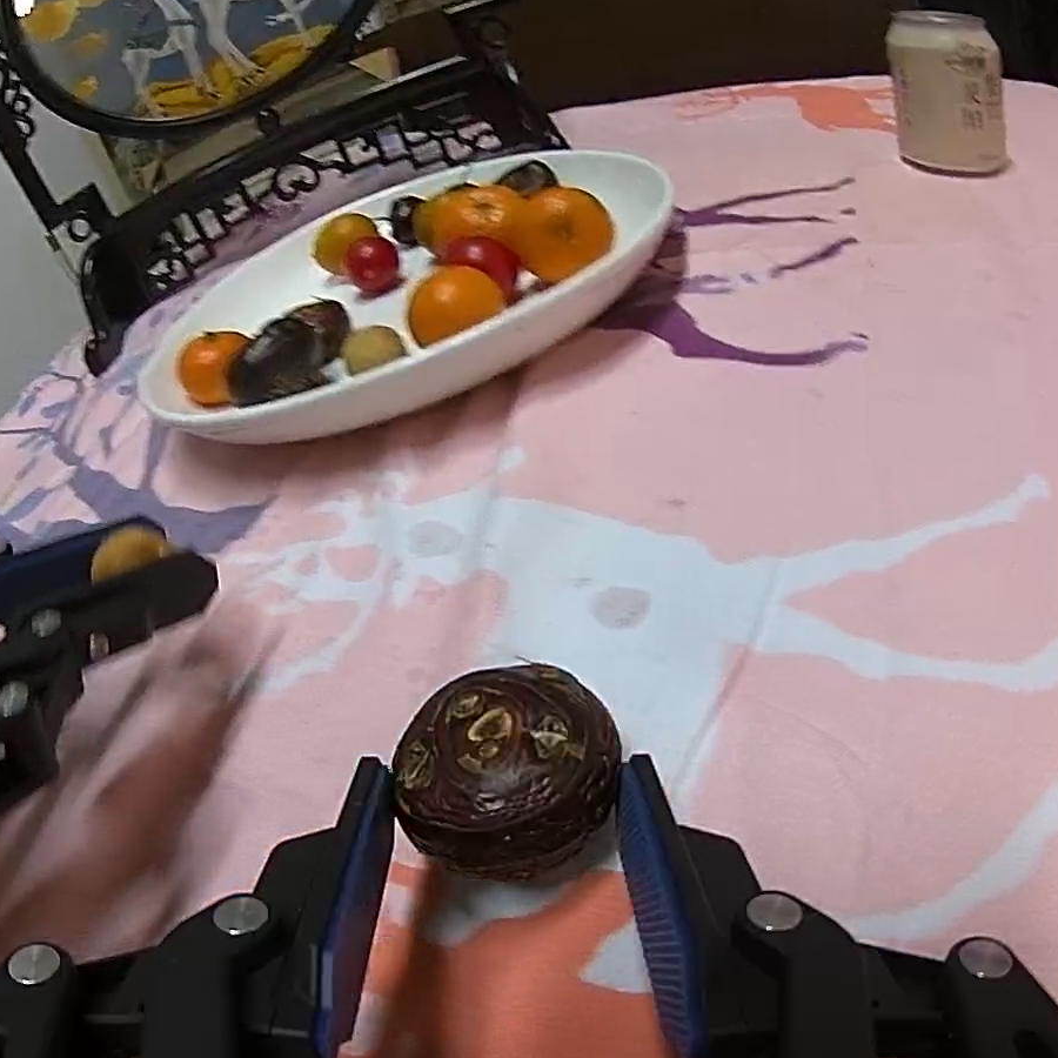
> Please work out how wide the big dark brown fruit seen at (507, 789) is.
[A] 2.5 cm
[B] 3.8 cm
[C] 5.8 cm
B
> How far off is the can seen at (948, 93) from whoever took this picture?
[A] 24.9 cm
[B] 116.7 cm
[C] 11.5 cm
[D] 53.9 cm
A
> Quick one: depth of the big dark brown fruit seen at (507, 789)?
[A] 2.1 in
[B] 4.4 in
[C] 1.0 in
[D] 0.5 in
B
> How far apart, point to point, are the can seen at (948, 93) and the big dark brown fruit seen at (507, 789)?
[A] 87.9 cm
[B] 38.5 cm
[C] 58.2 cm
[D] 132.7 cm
B
